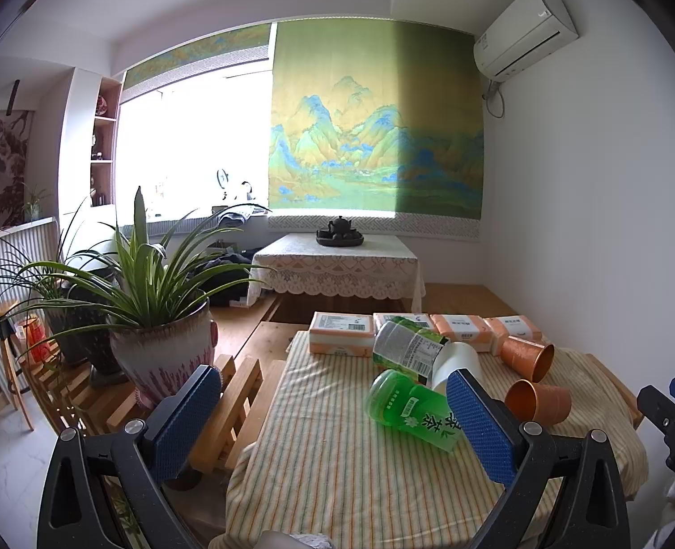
Give me the depth of the surface at (199, 161). The range from the camera to the surface at (199, 161) is 2.41 m.
Give me the depth of the surface at (256, 115). The range from the camera to the surface at (256, 115) is 2.26 m.
Give me the depth of the surface at (333, 73). The range from the camera to the surface at (333, 73) is 1.51 m.
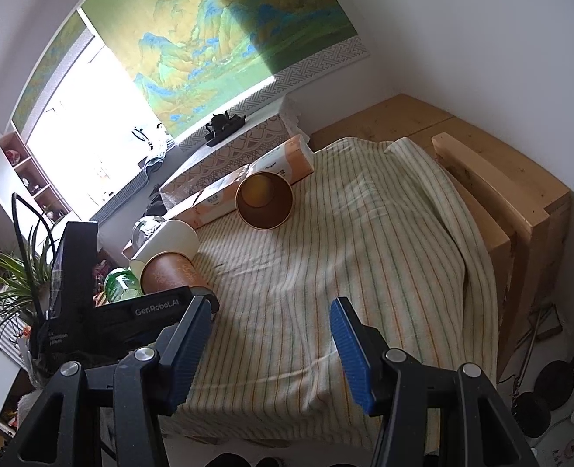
Give me the depth of the surface at (67, 135). The range from the camera to the surface at (67, 135) is 2.34 m.
Give me the depth of the surface at (281, 153). The range from the camera to the surface at (281, 153) is 0.41 m.
Give me the depth of the surface at (171, 118). The range from the camera to the surface at (171, 118) is 1.69 m.
